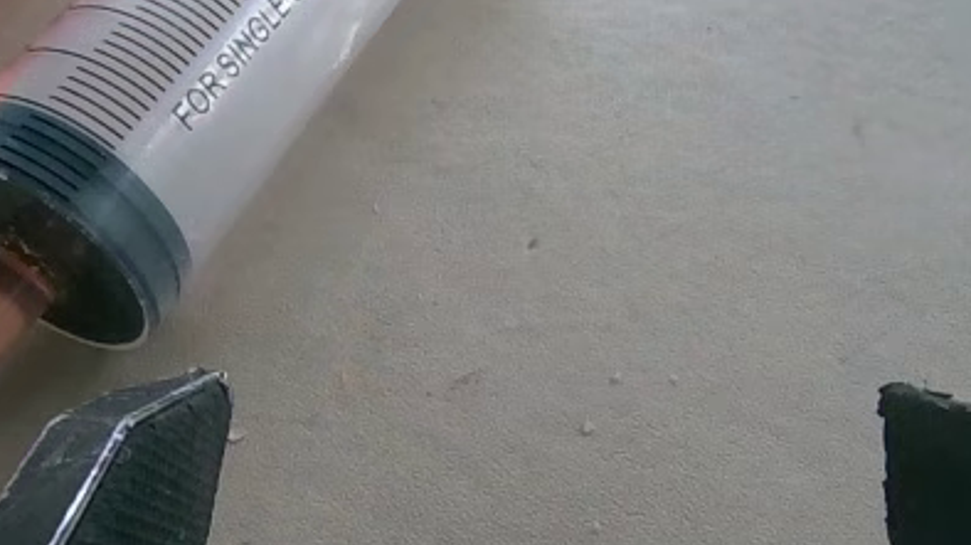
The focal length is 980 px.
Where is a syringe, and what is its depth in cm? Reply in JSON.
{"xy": [107, 161], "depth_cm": 13.6}
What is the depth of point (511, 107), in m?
0.180
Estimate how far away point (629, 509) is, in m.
0.133
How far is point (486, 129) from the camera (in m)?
0.177
